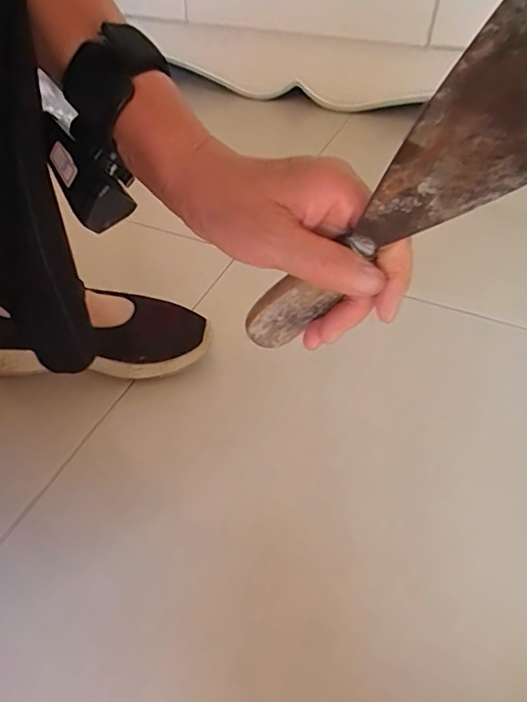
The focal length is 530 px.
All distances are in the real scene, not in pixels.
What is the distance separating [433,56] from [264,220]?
730mm

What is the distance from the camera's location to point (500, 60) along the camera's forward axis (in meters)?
0.188

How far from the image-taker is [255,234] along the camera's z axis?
0.812ft

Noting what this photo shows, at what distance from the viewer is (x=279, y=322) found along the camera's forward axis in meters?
0.295

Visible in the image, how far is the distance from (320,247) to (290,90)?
0.844m

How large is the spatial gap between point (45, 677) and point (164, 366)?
0.278m

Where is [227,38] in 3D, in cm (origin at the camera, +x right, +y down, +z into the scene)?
(-7.3, -54.6, 98.0)

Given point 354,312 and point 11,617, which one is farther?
point 11,617

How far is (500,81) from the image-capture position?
194mm

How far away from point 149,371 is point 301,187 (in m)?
0.302

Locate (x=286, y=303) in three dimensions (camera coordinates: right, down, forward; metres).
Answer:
(0.010, -0.023, 0.285)

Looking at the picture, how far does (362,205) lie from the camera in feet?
0.826

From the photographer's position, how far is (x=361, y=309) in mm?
268

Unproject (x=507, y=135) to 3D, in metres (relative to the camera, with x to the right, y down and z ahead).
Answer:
(0.086, -0.076, 0.209)

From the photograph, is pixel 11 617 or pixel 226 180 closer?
pixel 226 180

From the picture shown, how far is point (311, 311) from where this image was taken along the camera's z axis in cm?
28.7

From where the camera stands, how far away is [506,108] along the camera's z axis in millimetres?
201

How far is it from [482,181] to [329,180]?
0.063m

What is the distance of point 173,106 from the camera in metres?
0.264

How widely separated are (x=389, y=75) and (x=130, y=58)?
732 millimetres
